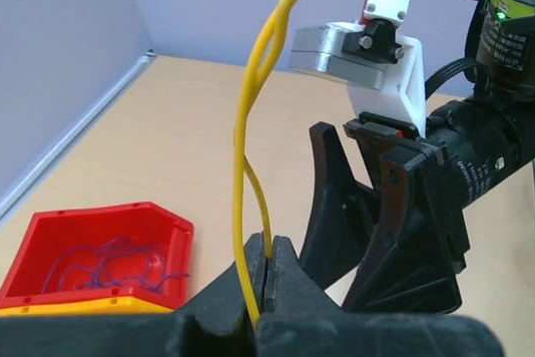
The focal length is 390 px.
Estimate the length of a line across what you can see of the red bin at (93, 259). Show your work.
Physical size ≈ 18.4 cm
Opposite edges: (14, 259), (189, 256)
Size in pixels = sqrt((189 - 14)^2 + (259 - 256)^2) = 175 px
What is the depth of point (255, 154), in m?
0.611
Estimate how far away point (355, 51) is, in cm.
18.2
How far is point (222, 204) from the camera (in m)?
0.552
